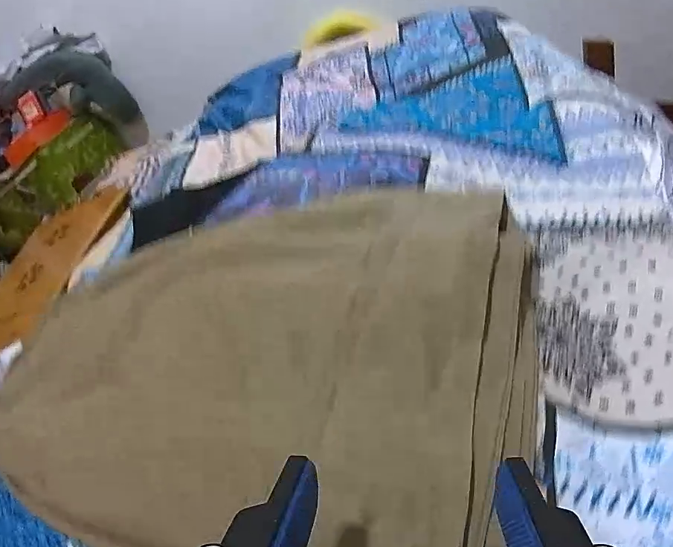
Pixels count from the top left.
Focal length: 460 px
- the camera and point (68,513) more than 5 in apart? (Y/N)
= Y.
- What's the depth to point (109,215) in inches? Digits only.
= 33.3
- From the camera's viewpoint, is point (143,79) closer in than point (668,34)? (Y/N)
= N.
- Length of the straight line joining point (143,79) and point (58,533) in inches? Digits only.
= 72.1
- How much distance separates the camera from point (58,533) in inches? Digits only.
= 6.4
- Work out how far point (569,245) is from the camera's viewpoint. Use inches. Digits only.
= 13.6
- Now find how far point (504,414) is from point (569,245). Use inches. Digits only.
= 8.6
